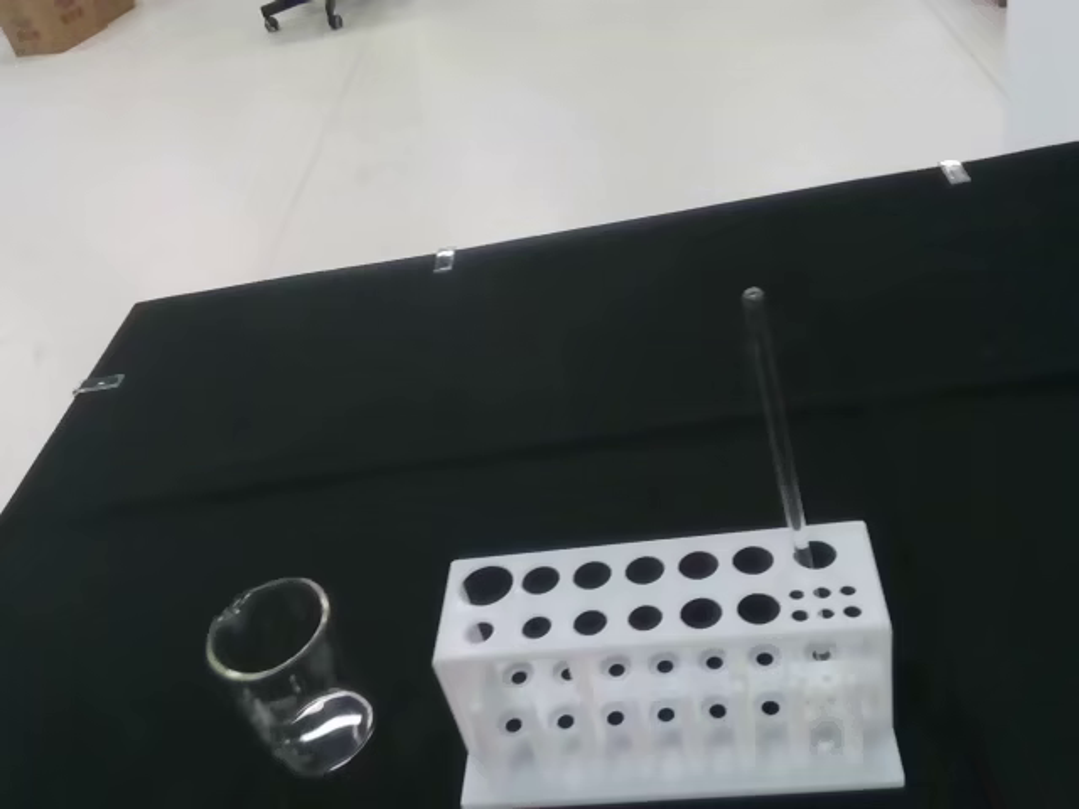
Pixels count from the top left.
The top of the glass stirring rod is 0.243 m above the table.
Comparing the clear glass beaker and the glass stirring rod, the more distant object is the clear glass beaker.
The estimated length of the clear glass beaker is 0.115 m.
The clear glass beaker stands 0.093 m high.
